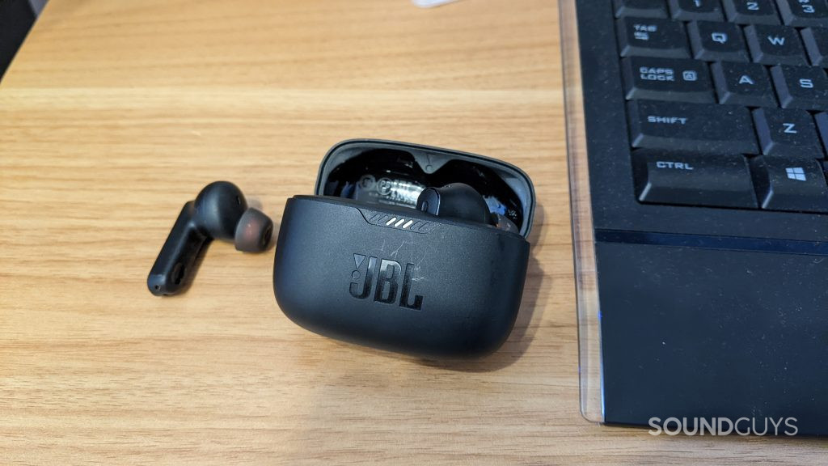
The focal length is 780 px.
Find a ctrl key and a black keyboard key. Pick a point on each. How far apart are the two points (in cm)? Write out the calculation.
Ctrl key: pixel (692, 179), depth ~ 21.2 cm
Black keyboard key: pixel (691, 127), depth ~ 21.9 cm
Difference in the image plane ~ 1.5 cm
Depth difference = 21.9 - 21.2 = 0.7 cm
Total distance = sqrt(difference in the image plane**2 + depth difference**2) = sqrt(1.5**2 + 0.7**2) = 1.7 cm
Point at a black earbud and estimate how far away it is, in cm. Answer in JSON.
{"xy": [204, 228], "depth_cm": 21.6}
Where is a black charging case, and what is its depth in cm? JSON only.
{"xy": [405, 252], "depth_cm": 18.6}
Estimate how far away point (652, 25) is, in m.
0.237
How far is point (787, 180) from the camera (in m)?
0.210
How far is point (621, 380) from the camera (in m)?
0.193
